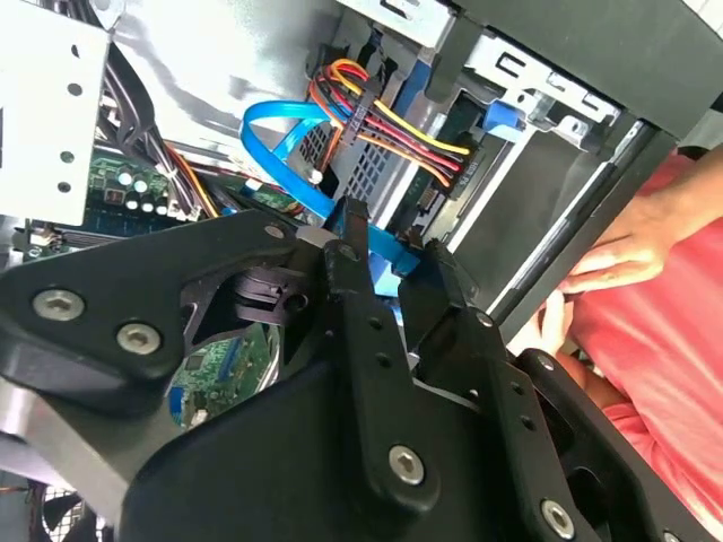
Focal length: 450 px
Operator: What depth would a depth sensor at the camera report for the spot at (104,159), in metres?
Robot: approx. 0.271 metres
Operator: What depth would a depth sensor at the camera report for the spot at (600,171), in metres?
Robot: approx. 0.200 metres
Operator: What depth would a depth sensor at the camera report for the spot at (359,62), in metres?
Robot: approx. 0.246 metres
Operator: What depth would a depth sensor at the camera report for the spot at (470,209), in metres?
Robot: approx. 0.208 metres
